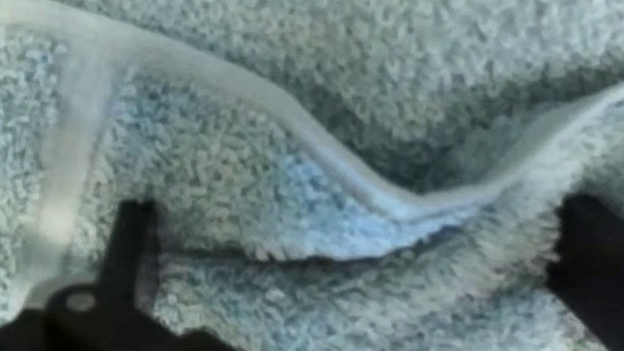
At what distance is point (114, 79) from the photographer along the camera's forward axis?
5.35 inches

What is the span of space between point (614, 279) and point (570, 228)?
1.4 centimetres

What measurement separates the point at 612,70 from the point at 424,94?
1.41 inches

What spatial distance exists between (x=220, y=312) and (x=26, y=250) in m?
0.04

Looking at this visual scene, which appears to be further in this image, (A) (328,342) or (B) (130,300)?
(A) (328,342)

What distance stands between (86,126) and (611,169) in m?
0.10

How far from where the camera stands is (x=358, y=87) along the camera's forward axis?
0.473ft

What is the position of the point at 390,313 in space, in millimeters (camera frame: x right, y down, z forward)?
(16, 28, 155)

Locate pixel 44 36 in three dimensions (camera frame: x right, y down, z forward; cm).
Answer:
(-5.0, -2.6, 13.2)

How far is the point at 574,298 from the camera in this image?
151 mm

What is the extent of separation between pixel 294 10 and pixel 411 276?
0.194ft

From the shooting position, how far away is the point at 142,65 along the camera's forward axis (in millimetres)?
135

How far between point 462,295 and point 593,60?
5.3 centimetres

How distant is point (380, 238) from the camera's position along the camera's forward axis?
148 millimetres

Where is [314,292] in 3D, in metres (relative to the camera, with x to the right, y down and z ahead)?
(0.000, 0.024, 0.153)

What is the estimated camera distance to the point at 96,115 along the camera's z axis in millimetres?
138

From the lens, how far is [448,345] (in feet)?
0.52

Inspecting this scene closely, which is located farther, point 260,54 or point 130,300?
point 260,54

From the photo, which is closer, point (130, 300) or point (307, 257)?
point (130, 300)

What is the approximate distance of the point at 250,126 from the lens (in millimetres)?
140

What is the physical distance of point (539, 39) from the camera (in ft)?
0.47
